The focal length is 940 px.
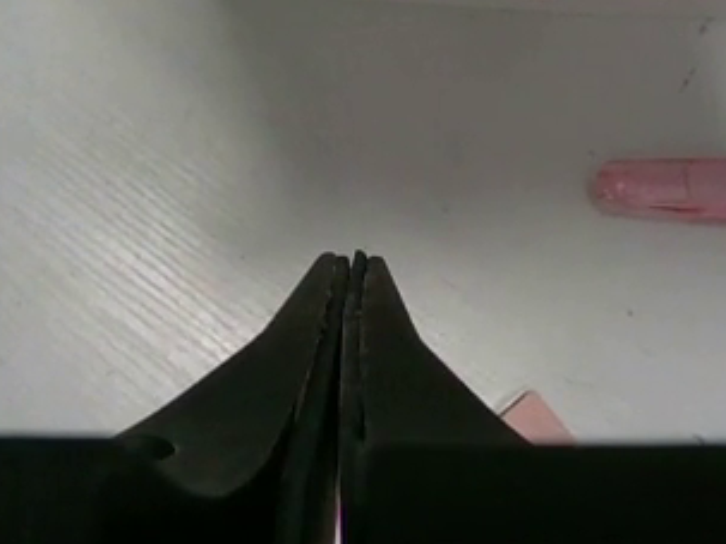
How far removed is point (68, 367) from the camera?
0.33 metres

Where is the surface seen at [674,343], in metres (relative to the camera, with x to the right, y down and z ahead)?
(0.121, 0.028, 0.365)

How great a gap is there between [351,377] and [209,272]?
0.26 m

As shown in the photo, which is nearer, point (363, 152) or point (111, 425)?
point (111, 425)

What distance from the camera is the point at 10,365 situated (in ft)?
1.08

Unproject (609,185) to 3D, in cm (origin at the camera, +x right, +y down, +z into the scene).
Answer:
(10.0, -3.5, 37.5)

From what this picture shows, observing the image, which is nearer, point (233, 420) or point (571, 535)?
point (571, 535)

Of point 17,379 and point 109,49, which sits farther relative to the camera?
point 109,49

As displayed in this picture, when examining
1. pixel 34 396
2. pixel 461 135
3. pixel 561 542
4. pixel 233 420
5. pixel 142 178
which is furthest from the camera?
pixel 461 135

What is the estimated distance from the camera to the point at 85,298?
0.34m

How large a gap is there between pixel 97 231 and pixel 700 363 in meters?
0.23

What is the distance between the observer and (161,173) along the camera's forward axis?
35.9 cm

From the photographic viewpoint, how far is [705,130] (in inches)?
15.64

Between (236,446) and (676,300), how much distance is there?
0.32 meters

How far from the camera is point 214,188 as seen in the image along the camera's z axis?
36.0 centimetres

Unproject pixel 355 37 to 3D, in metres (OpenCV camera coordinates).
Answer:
(-0.003, -0.099, 0.389)

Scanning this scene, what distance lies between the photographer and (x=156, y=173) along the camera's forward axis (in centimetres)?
35.9

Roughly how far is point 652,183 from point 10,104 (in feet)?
0.84

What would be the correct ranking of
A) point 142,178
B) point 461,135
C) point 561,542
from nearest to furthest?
point 561,542 < point 142,178 < point 461,135

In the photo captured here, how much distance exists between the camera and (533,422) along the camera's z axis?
0.32 m

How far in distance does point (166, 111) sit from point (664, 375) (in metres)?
0.22

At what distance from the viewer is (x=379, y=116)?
379 millimetres

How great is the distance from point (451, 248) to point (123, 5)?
0.546 feet
